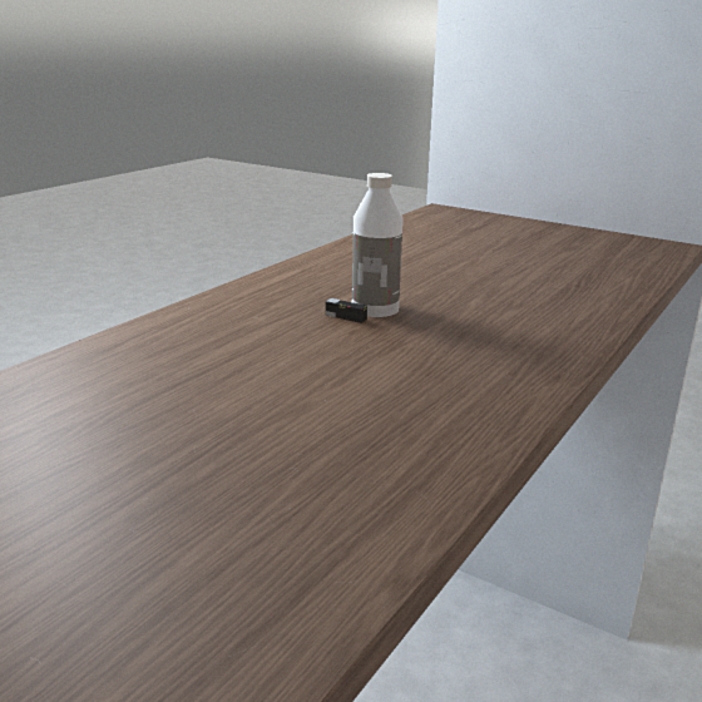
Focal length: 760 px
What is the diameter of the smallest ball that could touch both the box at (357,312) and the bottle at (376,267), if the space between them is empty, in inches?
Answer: 0.4 inches
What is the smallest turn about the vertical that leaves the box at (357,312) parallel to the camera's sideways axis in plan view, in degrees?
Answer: 29 deg
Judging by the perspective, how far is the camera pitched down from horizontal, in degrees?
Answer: 24 deg
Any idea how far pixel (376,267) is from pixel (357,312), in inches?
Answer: 2.4 inches
